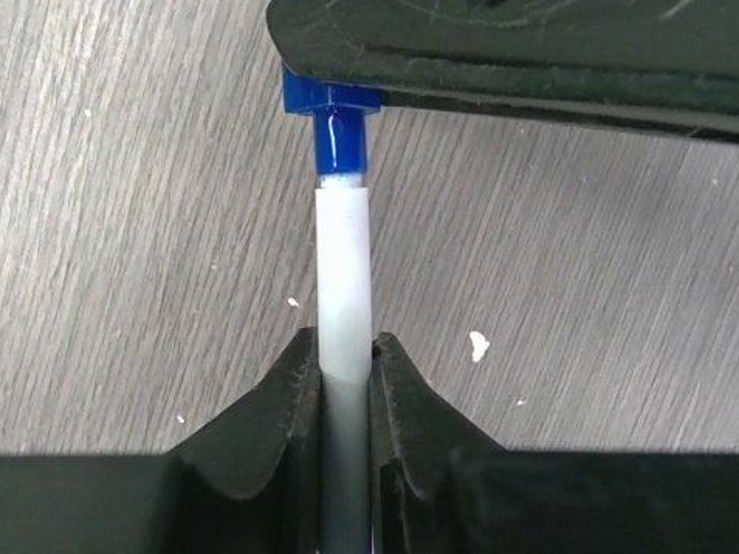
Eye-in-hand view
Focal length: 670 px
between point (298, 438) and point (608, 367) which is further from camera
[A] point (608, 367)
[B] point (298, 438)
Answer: A
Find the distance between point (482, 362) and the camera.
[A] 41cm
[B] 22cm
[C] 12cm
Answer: B
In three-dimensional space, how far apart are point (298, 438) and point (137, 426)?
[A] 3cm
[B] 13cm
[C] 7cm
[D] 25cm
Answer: B
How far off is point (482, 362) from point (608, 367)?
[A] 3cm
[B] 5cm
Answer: B
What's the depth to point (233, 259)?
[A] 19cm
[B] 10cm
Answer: A
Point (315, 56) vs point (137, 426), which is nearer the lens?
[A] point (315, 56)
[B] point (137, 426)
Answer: A
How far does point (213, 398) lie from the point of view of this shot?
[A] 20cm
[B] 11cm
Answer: A
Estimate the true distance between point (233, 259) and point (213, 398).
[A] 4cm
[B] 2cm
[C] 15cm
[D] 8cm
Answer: A
